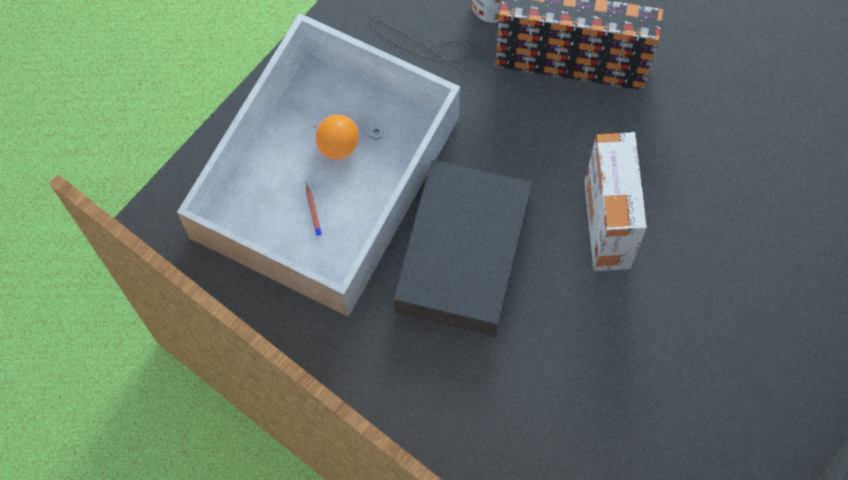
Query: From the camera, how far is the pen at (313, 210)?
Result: Looks like 7.7 feet.
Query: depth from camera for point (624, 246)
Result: I'd estimate 7.3 feet.
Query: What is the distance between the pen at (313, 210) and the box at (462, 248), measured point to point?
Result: Estimated: 0.9 feet.
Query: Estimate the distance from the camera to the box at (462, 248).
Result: I'd say 7.4 feet.
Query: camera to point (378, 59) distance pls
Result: The depth is 7.7 feet.
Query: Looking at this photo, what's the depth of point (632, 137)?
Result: 7.2 feet from the camera.
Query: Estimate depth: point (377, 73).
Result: Maybe 7.9 feet.
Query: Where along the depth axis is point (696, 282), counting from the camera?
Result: 7.6 feet, roughly.
